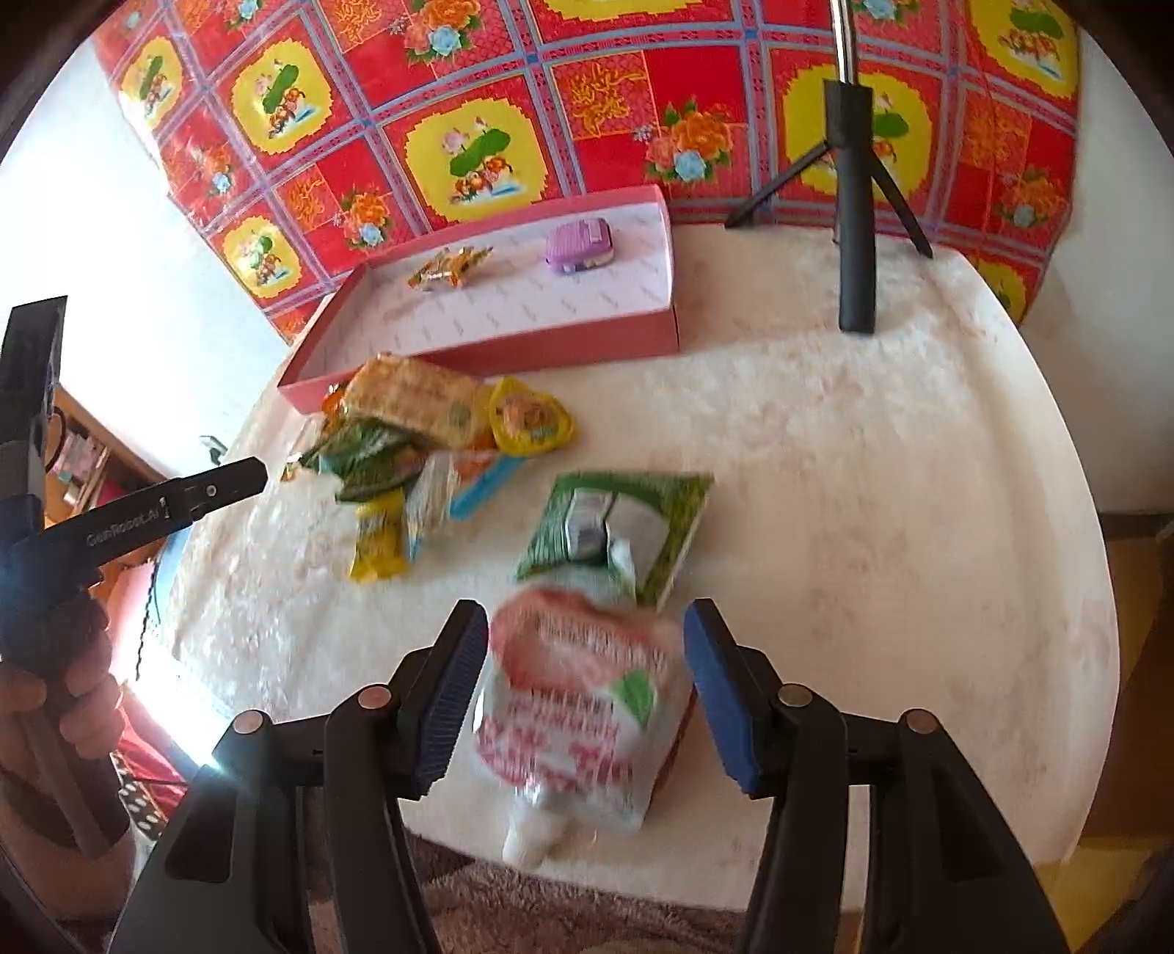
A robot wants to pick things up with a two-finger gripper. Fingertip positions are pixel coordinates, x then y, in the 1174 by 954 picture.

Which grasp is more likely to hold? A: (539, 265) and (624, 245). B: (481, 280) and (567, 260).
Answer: A

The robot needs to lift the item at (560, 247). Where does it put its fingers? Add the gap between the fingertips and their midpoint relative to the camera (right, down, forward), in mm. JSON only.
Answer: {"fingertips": [[538, 260], [627, 244]], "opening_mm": 67, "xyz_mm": [-5, -174, 294]}

